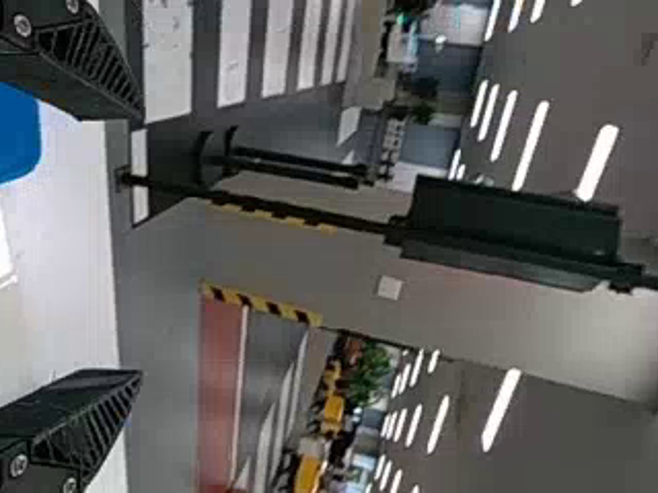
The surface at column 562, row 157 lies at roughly 486.3 centimeters from the camera.
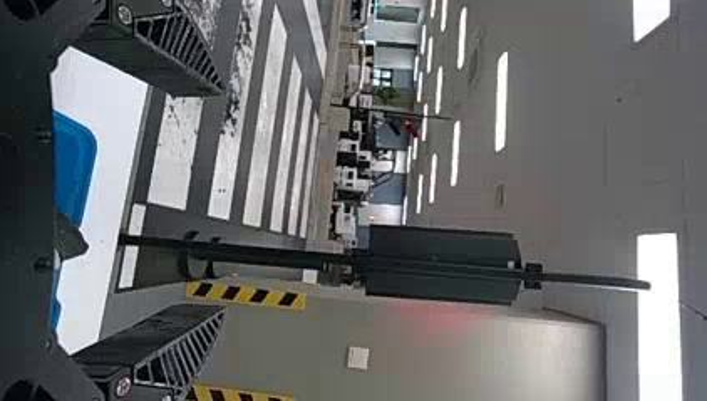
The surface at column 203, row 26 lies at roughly 227.5 centimeters from the camera.
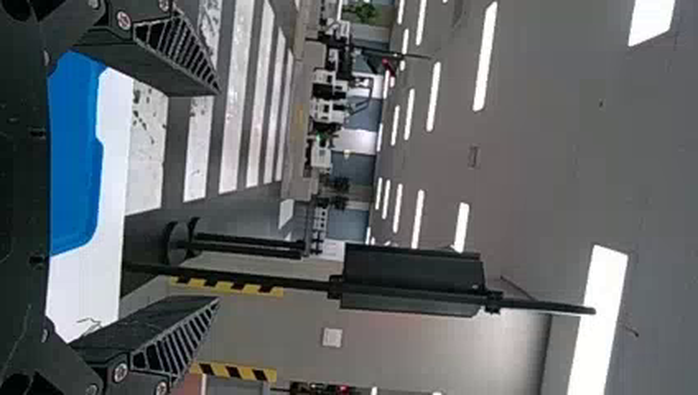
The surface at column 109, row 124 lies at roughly 53.2 centimeters from the camera.
